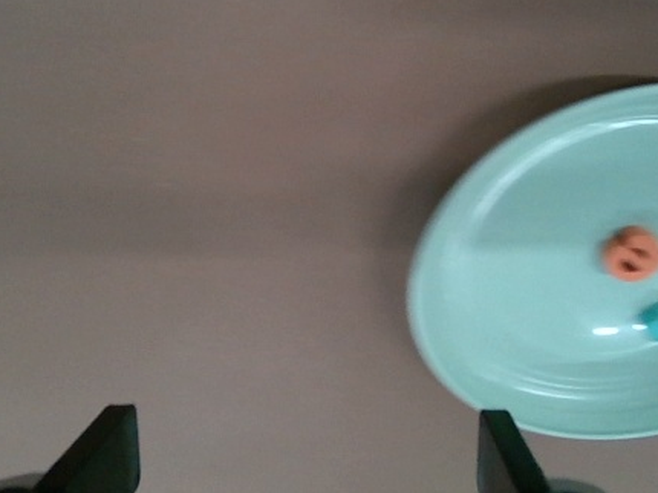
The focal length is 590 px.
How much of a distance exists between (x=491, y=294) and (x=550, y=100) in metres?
0.10

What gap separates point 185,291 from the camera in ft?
1.05

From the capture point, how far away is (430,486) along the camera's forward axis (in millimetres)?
401

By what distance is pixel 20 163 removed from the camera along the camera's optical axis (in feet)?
0.93

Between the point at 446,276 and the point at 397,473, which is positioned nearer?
the point at 446,276

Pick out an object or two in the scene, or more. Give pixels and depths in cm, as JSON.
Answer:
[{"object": "green plate", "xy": [531, 297], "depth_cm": 29.2}]

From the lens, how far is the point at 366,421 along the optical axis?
369mm

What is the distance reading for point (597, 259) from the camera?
27.6 cm

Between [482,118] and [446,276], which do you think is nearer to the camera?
[482,118]

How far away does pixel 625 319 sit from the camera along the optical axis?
295mm

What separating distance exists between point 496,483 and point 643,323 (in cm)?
20.0

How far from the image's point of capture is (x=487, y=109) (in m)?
0.24

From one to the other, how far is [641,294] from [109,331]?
285 millimetres

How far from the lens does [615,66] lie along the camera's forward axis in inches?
8.91

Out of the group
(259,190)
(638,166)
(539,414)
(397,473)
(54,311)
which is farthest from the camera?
(397,473)

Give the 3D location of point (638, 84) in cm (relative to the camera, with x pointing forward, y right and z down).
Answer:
(23.0, 12.5, -6.5)

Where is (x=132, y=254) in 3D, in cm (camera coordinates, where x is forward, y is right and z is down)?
(31.0, -10.1, 0.4)

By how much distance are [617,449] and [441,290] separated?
17.9 centimetres
